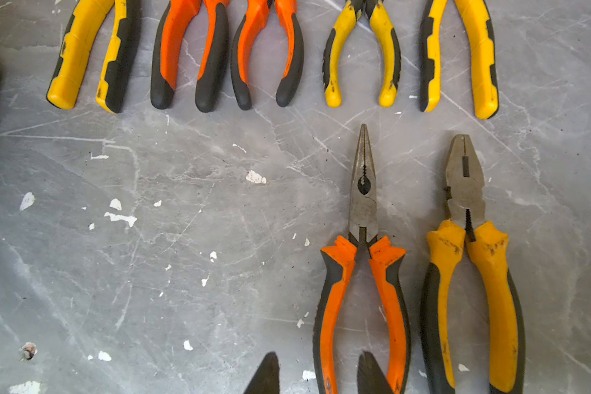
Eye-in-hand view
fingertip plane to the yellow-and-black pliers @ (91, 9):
19.9 centimetres
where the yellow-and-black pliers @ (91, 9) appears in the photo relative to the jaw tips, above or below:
Above
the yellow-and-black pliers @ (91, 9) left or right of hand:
Left
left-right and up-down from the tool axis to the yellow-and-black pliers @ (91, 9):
Left by 17.9 centimetres, up by 12.5 centimetres
